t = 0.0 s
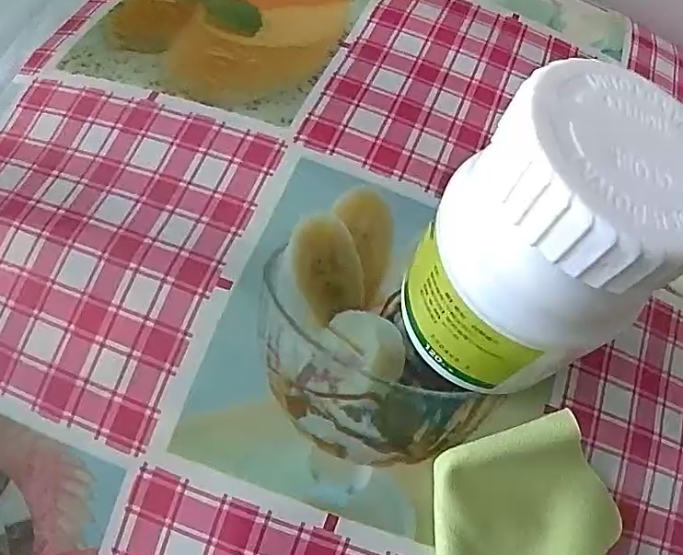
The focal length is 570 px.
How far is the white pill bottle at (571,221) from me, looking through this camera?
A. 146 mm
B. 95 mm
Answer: B
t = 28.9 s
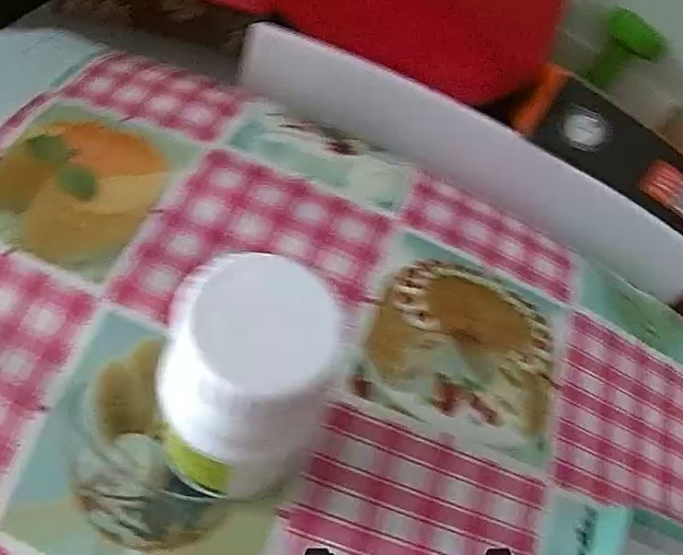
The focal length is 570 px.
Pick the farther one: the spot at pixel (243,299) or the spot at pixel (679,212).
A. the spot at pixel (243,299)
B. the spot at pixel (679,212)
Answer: B
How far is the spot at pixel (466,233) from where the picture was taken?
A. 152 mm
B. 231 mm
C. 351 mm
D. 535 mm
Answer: C
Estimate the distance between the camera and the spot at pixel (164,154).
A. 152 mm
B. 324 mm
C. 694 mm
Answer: B
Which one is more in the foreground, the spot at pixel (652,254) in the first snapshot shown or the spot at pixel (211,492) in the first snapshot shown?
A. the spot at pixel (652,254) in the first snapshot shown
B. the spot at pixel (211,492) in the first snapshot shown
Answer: A
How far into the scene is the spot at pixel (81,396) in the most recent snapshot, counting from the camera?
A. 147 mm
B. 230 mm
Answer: B
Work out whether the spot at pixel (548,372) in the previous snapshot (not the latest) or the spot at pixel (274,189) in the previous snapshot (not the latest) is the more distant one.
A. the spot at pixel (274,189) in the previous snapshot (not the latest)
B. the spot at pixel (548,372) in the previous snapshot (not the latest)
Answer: A
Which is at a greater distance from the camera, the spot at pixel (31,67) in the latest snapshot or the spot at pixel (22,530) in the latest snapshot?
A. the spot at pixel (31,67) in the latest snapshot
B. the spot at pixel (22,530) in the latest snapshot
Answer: A
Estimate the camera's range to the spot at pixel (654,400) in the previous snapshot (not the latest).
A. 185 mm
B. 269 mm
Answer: A
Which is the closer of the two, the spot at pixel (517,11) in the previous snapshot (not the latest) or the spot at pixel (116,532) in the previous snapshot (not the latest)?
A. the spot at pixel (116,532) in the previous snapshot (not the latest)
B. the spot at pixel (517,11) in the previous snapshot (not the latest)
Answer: A
